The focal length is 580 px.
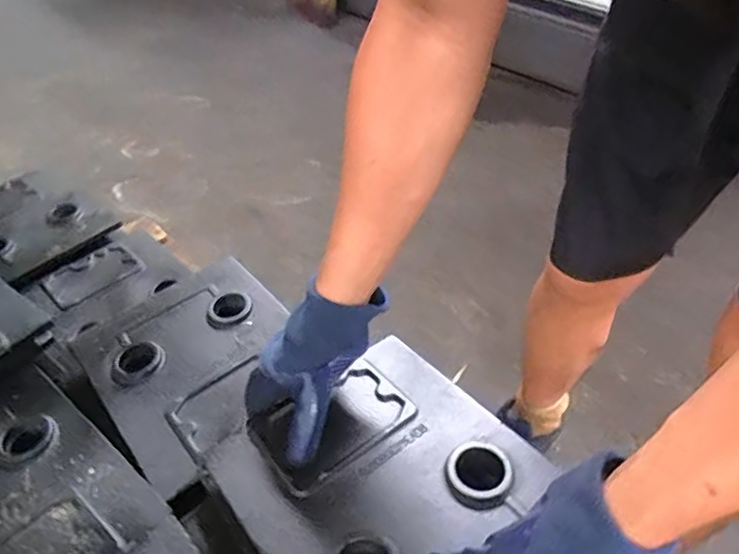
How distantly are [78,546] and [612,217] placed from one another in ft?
1.73

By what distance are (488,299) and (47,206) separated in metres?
0.81

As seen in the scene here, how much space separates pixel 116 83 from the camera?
5.368 feet

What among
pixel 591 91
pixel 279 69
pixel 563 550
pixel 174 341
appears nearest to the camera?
pixel 563 550

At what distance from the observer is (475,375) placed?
1.00 meters

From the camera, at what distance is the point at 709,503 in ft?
0.97

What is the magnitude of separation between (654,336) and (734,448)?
801 millimetres

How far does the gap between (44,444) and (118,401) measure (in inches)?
2.87

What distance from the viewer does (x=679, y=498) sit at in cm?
30.0

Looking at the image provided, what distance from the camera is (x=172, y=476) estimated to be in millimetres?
519

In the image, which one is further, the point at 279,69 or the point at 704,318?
the point at 279,69

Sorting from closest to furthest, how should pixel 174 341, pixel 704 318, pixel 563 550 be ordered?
pixel 563 550
pixel 174 341
pixel 704 318

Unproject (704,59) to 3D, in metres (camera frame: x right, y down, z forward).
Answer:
(0.243, -0.157, 0.417)

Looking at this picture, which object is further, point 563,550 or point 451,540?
point 451,540

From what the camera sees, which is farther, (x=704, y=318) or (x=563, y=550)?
(x=704, y=318)

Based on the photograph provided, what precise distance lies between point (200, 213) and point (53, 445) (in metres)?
0.80

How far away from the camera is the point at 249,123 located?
5.588ft

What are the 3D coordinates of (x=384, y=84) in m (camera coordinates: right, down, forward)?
(0.010, -0.127, 0.381)

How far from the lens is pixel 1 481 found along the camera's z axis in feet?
1.64

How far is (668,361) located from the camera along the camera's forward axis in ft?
3.26

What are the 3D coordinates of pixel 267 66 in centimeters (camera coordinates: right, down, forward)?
(-33.0, -68.1, 186.4)

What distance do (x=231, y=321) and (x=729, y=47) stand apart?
0.52 metres

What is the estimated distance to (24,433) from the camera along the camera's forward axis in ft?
1.76
